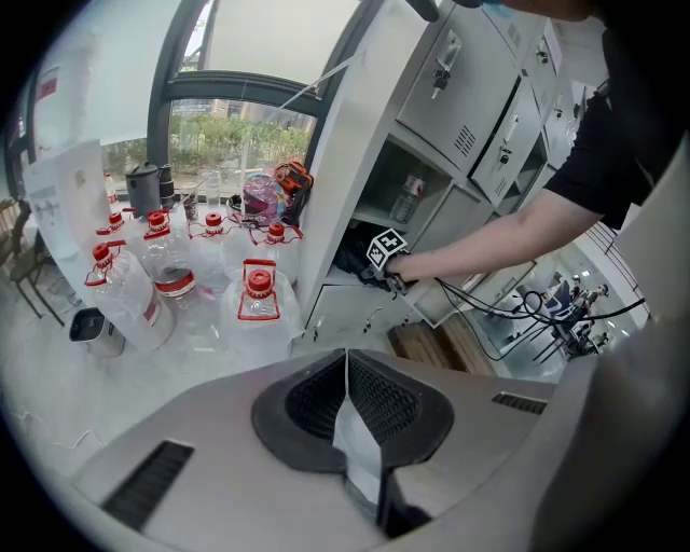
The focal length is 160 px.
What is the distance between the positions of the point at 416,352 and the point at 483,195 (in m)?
0.944

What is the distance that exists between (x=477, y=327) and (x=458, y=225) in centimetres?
130.1

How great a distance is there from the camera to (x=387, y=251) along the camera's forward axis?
0.402 meters

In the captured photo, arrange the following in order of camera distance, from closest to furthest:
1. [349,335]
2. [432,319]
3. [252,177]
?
[432,319]
[252,177]
[349,335]

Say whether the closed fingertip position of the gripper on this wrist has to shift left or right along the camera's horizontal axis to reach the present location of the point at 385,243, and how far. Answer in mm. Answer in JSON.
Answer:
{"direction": "right", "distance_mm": 94}

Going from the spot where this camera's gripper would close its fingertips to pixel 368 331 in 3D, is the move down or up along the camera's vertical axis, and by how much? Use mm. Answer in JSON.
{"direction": "down", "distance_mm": 300}

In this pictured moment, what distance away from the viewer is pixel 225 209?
2.602 feet

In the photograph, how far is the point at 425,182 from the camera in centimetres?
46.5

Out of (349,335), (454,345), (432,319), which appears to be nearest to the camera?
(432,319)

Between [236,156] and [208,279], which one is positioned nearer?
[208,279]

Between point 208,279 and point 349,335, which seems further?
point 349,335

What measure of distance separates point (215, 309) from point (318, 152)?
3.159ft

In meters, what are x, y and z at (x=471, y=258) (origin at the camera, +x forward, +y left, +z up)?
(0.263, -0.237, 0.028)

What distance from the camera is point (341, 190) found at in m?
0.391

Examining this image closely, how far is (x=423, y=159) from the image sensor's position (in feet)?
1.105

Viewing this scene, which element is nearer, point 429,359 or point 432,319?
point 432,319

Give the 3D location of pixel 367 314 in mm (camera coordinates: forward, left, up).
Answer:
(781, -103, -203)

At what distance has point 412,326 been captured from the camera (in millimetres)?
1096

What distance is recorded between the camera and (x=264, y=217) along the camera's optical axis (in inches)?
30.45

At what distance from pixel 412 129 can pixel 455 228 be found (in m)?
0.285

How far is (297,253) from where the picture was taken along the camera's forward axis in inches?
27.78

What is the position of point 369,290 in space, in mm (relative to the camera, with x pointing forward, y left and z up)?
(643, -92, -70)

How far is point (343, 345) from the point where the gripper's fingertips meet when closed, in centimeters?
86.4

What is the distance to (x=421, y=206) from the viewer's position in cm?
50.8

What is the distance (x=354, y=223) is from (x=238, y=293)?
0.441m

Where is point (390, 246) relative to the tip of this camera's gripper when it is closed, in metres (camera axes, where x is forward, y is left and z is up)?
(0.296, -0.107, 0.122)

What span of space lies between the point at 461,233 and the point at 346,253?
0.366 meters
